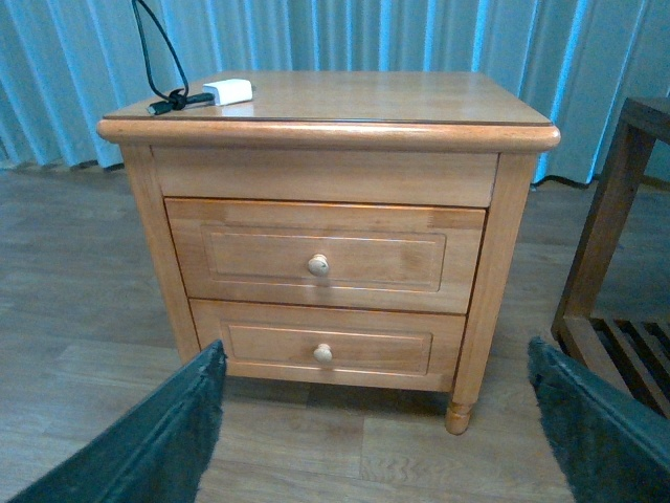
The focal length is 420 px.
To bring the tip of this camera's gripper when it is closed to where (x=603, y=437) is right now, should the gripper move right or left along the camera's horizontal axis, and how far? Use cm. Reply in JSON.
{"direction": "right", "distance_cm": 4.1}

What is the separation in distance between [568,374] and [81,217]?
1.589 meters

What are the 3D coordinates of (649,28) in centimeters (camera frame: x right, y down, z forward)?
(93.9, -68.2, 123.9)

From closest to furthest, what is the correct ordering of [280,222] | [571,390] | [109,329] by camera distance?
1. [571,390]
2. [280,222]
3. [109,329]

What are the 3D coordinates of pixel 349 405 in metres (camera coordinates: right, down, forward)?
(0.023, 0.257, 0.723)

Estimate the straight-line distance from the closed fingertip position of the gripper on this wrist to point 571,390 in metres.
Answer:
0.043

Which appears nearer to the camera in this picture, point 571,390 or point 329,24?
point 571,390

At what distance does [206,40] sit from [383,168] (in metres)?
1.431

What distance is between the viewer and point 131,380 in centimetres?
78.0

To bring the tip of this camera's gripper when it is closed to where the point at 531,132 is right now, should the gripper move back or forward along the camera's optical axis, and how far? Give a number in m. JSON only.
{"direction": "forward", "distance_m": 0.292}

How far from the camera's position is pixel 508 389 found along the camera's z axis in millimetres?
740

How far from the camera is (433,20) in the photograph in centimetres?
138.7

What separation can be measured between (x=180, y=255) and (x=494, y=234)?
380 mm

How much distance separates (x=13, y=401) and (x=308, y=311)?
1.986 feet

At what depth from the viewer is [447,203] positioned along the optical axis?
1.479ft

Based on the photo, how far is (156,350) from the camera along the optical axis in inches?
33.40

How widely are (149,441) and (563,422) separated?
0.081 meters

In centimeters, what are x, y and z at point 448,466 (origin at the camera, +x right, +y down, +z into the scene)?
(16.9, 31.6, 62.2)

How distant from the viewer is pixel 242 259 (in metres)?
0.523

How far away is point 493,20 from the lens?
136.2cm

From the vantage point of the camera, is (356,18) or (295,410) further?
(356,18)

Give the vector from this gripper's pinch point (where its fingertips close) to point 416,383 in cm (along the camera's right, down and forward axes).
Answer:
(11.0, 16.2, 51.0)

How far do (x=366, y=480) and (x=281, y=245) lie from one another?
14.73 inches

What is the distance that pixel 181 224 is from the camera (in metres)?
0.504

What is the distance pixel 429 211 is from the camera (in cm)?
45.7

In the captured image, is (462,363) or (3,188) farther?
(3,188)

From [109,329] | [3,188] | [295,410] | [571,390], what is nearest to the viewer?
[571,390]
